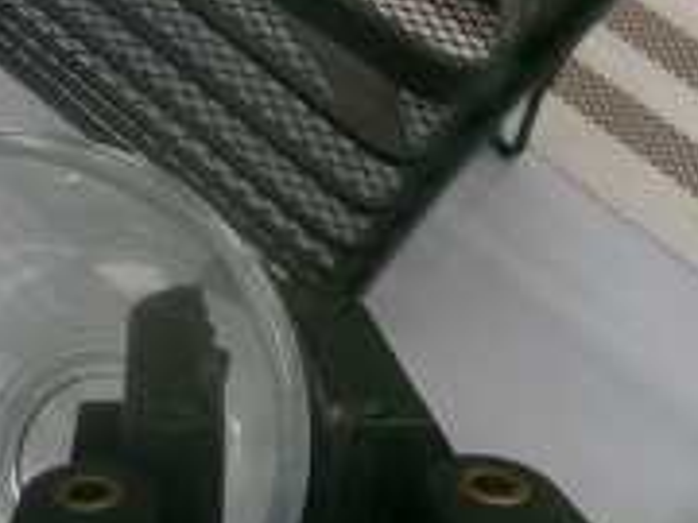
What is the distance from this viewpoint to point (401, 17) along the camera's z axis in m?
0.220

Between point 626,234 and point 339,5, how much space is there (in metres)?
0.151

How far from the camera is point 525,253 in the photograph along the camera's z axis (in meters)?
0.209

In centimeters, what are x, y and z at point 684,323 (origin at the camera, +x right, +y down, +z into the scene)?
(7.3, 1.4, 21.0)

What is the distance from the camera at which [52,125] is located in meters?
0.199

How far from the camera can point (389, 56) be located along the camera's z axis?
0.079 m

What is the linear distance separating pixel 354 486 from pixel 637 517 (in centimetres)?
13.7

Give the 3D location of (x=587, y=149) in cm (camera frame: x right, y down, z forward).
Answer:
(5.4, -2.6, 21.7)

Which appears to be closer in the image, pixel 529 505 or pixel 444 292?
pixel 529 505

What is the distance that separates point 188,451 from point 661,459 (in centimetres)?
15.0

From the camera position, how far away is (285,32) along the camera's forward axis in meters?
0.203

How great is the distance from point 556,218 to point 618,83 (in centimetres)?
3.8

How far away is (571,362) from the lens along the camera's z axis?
20.4cm

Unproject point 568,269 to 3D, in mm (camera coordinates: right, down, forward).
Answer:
(49, 2, 209)

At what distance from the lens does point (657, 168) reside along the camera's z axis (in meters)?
0.218

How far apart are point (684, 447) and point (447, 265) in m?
0.064

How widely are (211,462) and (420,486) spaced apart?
19 mm

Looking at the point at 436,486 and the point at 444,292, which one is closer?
the point at 436,486

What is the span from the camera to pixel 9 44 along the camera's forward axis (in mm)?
164

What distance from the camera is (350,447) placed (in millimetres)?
79
